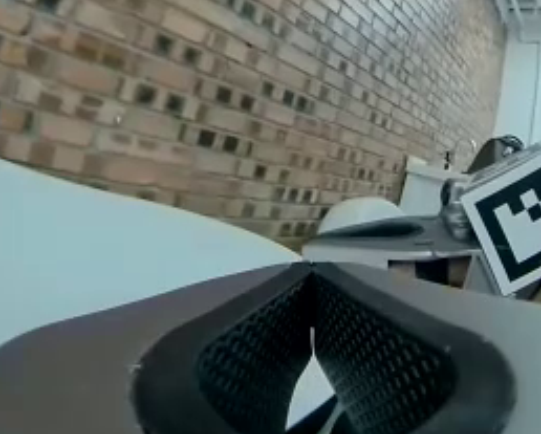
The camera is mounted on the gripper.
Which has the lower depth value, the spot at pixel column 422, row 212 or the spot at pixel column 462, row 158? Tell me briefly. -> Looks like the spot at pixel column 422, row 212.
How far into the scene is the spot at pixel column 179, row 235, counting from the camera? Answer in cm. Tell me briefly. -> About 71.9 centimeters.
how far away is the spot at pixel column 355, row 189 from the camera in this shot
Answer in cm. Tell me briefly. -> Approximately 125.2 centimeters.
